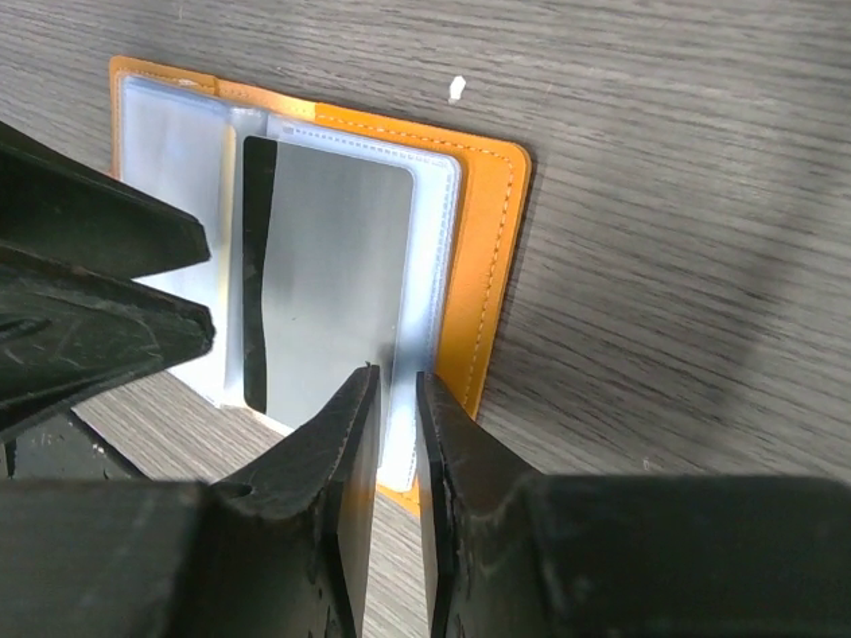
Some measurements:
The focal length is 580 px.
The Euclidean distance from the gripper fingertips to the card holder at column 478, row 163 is 0.058 m.
